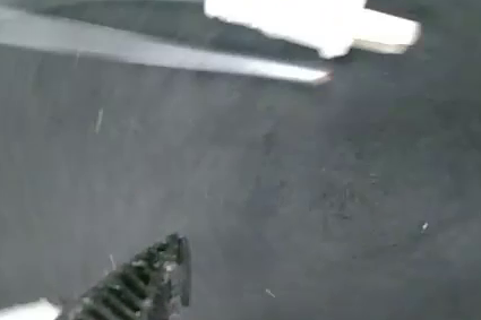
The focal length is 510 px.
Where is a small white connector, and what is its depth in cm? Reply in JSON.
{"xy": [309, 14], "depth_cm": 15.0}
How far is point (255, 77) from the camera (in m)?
0.162
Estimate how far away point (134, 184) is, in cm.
18.9
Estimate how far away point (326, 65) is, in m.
0.158
